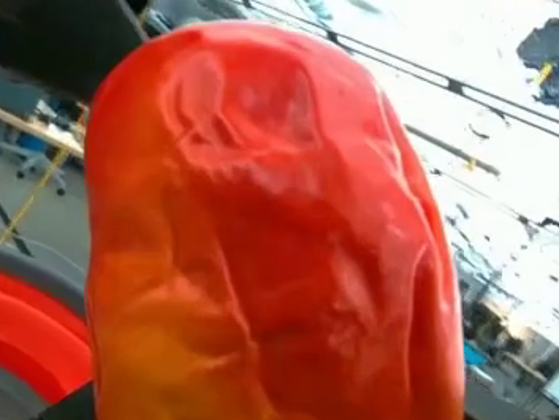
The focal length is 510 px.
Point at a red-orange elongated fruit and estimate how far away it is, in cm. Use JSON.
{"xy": [276, 311], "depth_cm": 6.4}
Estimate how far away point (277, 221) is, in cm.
6.6
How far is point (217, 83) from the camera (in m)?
0.07
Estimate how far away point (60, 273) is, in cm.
36.8
